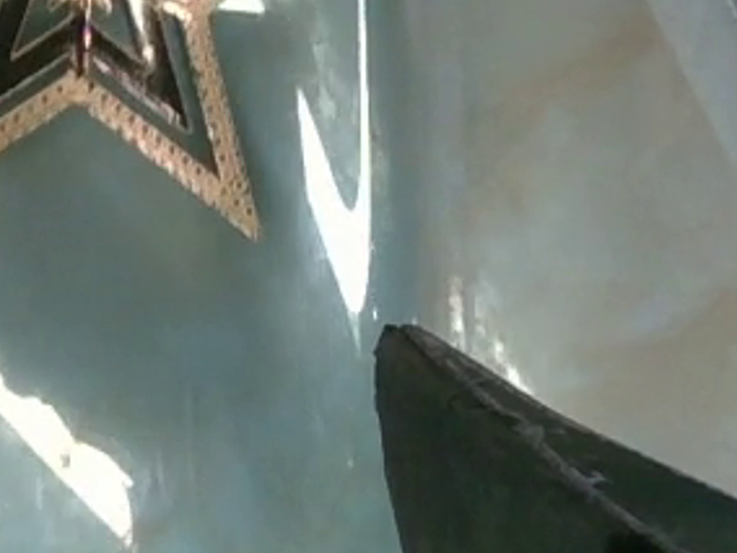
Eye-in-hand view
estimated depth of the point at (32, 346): 18.1cm
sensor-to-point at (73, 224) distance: 17.7cm
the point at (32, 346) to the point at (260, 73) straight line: 5.8cm
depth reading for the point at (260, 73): 17.7cm
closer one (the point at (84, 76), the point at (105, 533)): The point at (84, 76)
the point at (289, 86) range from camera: 17.8cm
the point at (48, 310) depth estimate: 18.0cm
